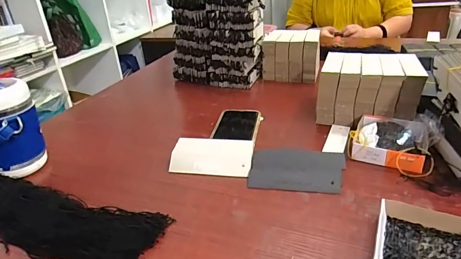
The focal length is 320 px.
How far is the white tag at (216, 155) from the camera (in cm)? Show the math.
Edge pixels: (171, 154), (252, 159)
Physical size ~ 12.7 cm
Size in the image = sqrt((252 - 171)**2 + (159 - 154)**2) = 81 px
Distance = focal length * physical size / size in the image = 320 * 12.7 / 81 = 50.2 cm
